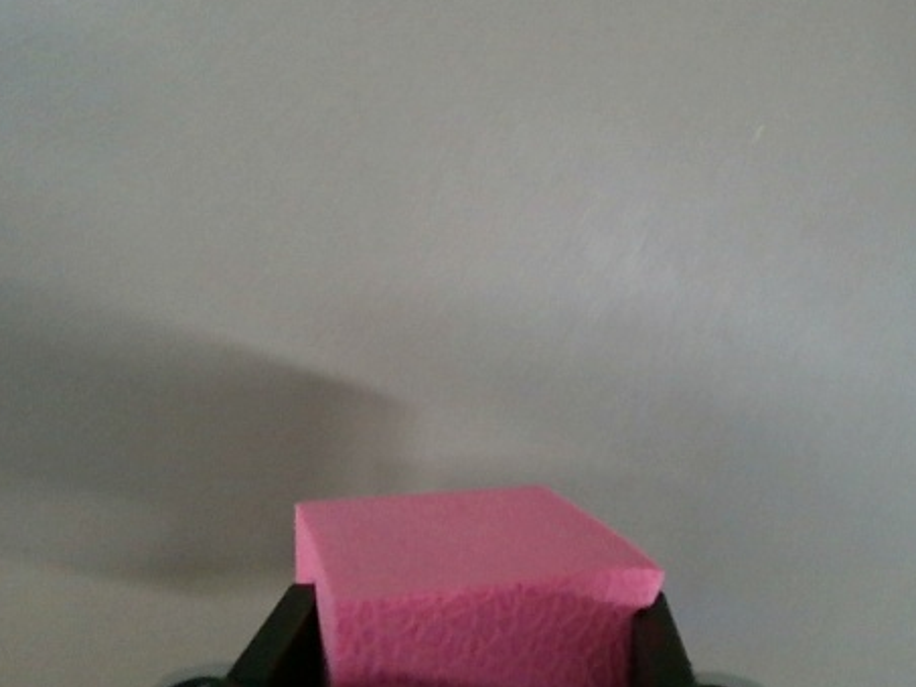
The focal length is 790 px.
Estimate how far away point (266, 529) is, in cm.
23.9
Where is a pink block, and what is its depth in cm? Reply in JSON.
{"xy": [475, 606], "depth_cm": 12.8}
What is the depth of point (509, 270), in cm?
24.4
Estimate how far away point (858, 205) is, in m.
0.274
